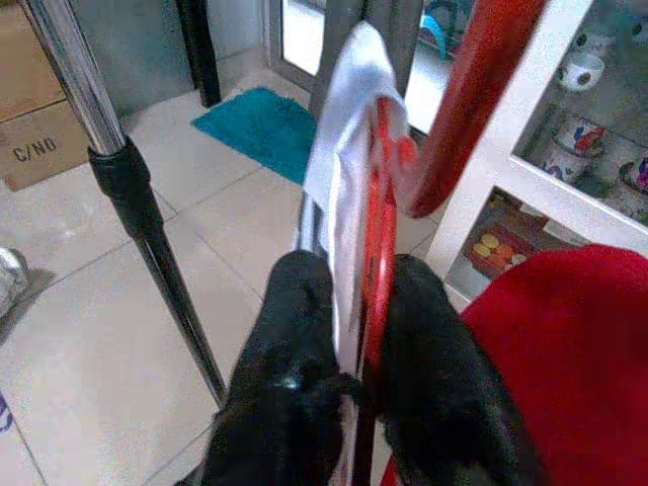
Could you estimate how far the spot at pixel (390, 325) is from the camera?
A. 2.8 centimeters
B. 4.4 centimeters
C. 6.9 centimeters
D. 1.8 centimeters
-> C
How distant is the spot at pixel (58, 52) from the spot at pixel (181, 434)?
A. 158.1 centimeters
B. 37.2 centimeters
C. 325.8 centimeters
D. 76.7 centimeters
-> D
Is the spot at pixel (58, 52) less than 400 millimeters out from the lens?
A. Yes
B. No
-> A
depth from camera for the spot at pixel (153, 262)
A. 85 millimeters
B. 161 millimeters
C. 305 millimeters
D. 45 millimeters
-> C
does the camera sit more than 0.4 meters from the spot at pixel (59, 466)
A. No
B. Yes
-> B
